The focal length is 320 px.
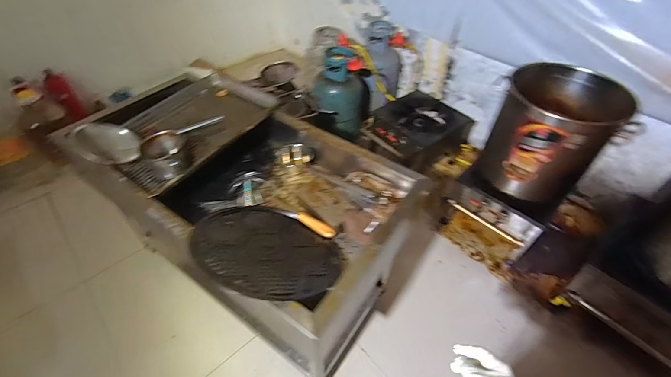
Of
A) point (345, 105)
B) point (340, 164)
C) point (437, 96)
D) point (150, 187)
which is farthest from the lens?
point (437, 96)

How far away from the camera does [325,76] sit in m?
2.035

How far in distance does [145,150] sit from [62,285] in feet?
4.383

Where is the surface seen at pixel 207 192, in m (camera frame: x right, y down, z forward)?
(-0.460, 0.013, 1.159)

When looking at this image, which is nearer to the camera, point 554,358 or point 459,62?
point 554,358

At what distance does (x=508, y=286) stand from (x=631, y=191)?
103.4 centimetres

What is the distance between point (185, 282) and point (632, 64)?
7.985 ft

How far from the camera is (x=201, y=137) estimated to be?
1159 millimetres

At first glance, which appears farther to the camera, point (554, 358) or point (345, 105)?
point (345, 105)

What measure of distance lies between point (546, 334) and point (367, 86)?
6.334 feet

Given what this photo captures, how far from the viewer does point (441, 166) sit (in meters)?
2.409

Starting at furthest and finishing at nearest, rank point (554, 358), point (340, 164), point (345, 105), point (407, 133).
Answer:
point (345, 105), point (407, 133), point (554, 358), point (340, 164)

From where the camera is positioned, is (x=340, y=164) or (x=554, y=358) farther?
(x=554, y=358)

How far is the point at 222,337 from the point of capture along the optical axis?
1.527 m

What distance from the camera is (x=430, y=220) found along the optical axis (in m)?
2.024

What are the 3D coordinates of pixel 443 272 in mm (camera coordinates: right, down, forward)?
(597, 464, 1783)

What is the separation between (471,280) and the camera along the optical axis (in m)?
1.764

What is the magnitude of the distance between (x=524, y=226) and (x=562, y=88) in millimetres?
672

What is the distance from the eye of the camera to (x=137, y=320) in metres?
1.525

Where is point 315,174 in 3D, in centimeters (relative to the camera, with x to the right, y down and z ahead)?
(-7.5, -5.1, 120.3)

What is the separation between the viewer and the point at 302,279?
82.9cm

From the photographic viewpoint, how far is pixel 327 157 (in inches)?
48.99

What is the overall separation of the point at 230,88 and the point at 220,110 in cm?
16.4
